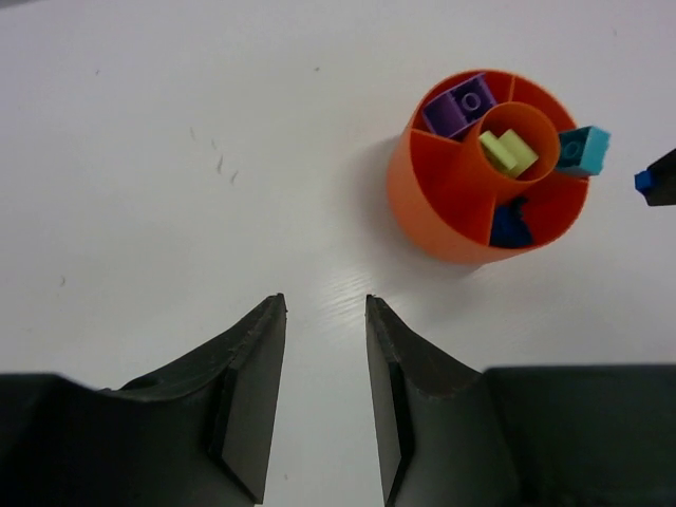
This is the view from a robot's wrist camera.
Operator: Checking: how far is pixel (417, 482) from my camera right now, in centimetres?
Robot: Estimated at 6.5 cm.
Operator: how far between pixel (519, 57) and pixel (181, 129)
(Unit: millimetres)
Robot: Looks like 363 mm.
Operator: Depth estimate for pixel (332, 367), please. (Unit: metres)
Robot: Looks like 0.357 m.
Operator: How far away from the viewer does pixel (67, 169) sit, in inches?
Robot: 14.2 in, roughly.
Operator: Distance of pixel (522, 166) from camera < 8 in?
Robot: No.
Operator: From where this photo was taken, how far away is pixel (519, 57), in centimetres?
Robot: Its depth is about 44.9 cm.
